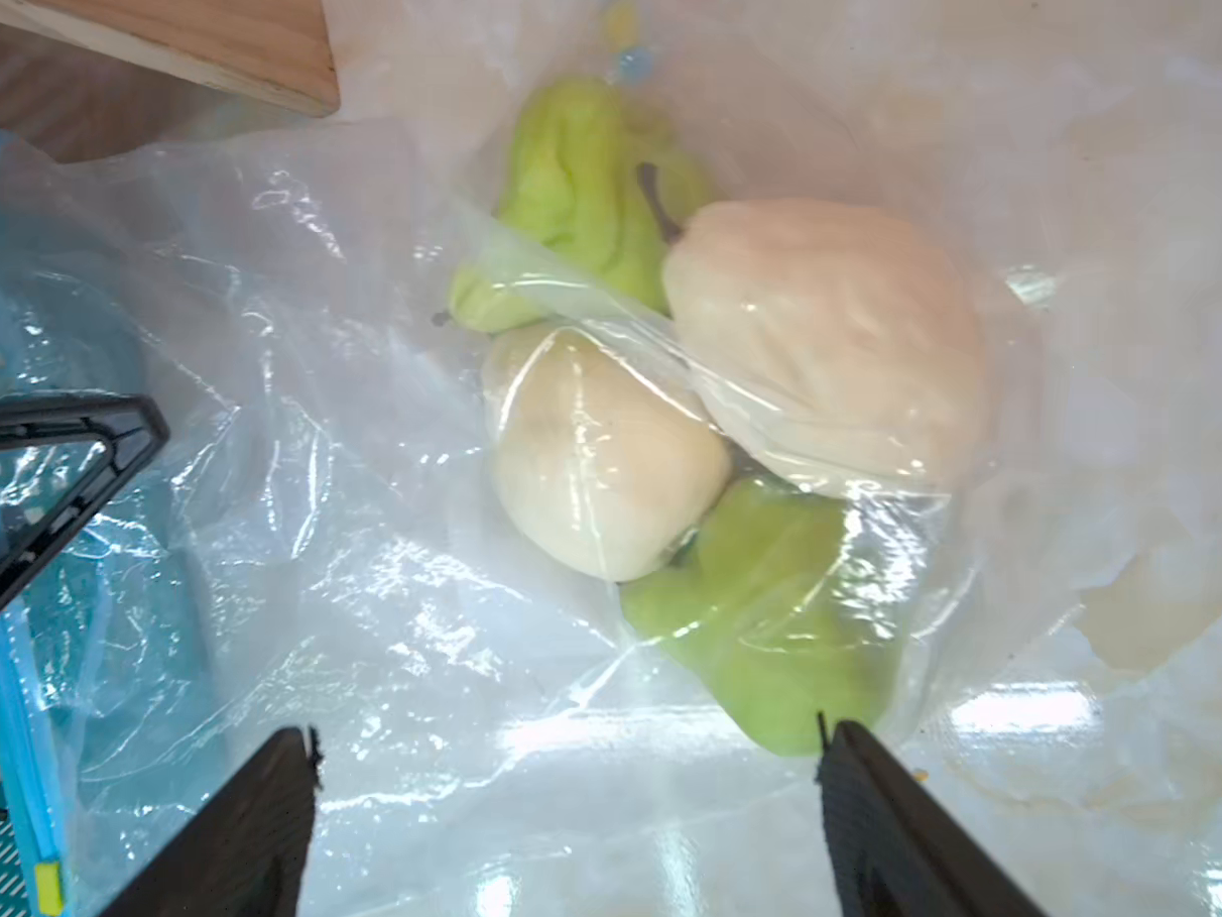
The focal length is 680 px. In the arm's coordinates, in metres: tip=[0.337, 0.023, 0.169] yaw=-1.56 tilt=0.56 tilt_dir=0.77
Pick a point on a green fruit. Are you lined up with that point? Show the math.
Green fruit: at (767, 605)
Spot straight below the gripper: (709, 551)
Gap right in the image ~ 0.017 m
Gap up in the image ~ -0.011 m
Image right, in the arm's axes = (cos(yaw), sin(yaw)) = (cos(-1.56), sin(-1.56)) = (0.011, -1.000)
Image up, in the arm's axes = (-sin(yaw), cos(yaw)) = (1.000, 0.011)
Move = gap right * image right + gap up * image up = 0.017 * (0.011, -1.000) + (-0.011) * (1.000, 0.011) = (-0.011, -0.017) m
Goal = tip + move = (0.337, 0.023) + (-0.011, -0.017) = (0.326, 0.006) m
Length of the move = sqrt((-0.011)**2 + (-0.017)**2) = 0.02025 m
Lined up (within 0.02 m)? 0.02025 >= 0.02, so no
